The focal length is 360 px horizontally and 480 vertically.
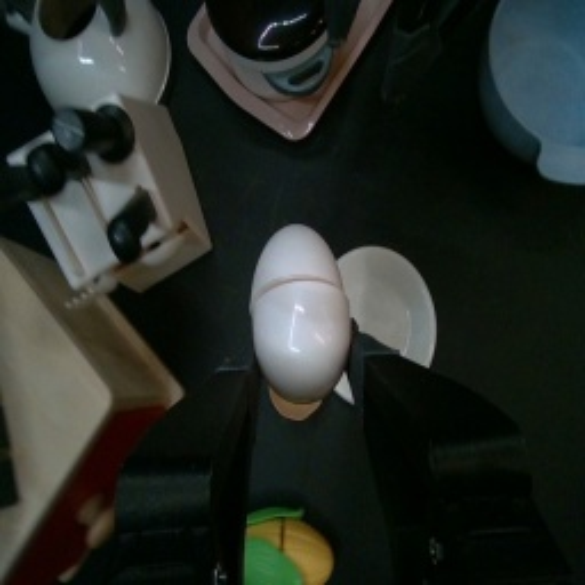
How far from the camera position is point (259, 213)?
0.315 meters

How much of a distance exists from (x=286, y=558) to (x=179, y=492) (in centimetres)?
21.3

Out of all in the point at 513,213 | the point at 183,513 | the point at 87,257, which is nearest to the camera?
the point at 183,513

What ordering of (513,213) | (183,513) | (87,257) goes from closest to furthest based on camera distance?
(183,513), (87,257), (513,213)

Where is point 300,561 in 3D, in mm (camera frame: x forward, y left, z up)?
(252, -5, -141)

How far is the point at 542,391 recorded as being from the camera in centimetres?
27.2

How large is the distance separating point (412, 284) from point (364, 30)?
0.592ft

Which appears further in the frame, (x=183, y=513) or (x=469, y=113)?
(x=469, y=113)

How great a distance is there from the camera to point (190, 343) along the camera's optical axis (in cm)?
30.6

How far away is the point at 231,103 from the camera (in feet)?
1.089

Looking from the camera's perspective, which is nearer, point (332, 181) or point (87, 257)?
point (87, 257)

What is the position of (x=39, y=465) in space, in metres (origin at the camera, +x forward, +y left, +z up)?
(0.188, 0.135, -0.068)

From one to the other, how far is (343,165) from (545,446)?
22.9 cm

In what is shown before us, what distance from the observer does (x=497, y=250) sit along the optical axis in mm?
290

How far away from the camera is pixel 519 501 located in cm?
7.1

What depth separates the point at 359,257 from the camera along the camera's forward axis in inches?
11.49

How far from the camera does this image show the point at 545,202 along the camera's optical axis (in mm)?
291

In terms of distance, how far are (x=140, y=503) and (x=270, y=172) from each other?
0.274 meters

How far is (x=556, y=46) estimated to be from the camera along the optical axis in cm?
30.0

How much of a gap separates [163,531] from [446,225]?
0.285 m

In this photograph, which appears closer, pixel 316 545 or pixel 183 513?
pixel 183 513

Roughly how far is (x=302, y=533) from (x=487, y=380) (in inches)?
6.55

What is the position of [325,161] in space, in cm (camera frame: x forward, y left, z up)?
(31.5, -2.8, 8.9)
